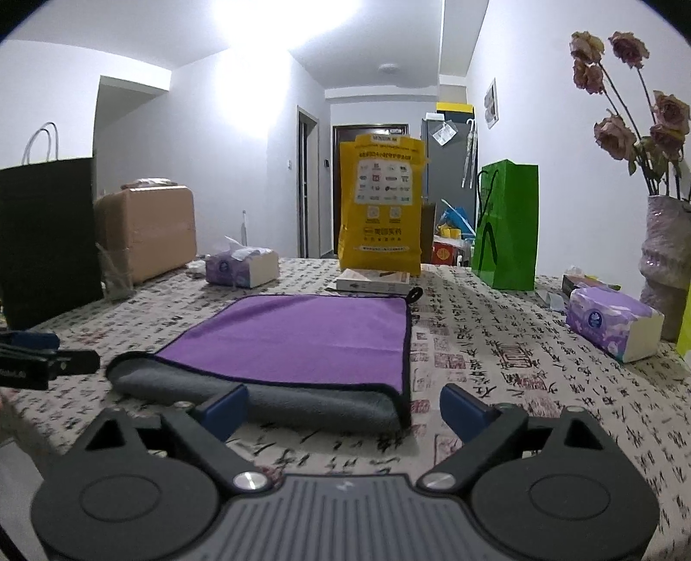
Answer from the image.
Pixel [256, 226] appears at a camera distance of 116 inches.
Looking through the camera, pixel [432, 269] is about 30 inches away.
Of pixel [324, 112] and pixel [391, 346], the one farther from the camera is pixel [324, 112].
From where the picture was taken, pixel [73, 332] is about 15 inches away.
